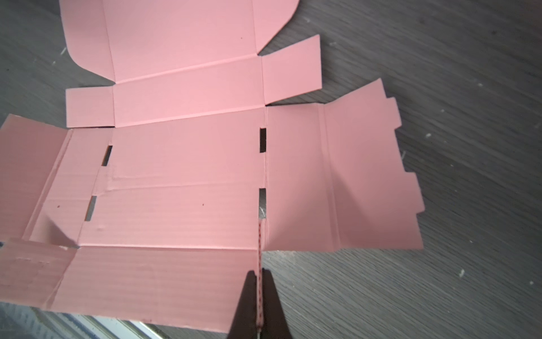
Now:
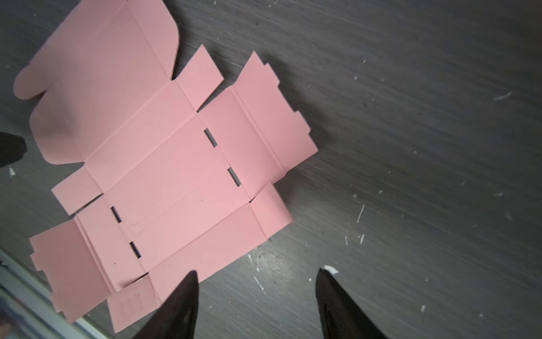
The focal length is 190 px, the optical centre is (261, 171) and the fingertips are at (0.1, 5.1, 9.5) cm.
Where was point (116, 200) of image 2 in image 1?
[120, 142]
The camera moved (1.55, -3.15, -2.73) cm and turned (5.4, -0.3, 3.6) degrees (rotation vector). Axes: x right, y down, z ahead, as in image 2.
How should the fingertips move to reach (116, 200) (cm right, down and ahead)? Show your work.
Same point in image 1: (120, 142)
Lens distortion: small, but non-square pixels can throw off triangulation
Depth ≈ 21.8 cm
Right of the camera ≈ -16.6 cm
Down from the camera ≈ 3.1 cm
From the fingertips = (right, down, depth) - fingertips = (-16.6, 3.1, 21.8) - (0.1, 5.1, 9.5) = (-16.7, -2.0, 12.3) cm
Between the fingers? no
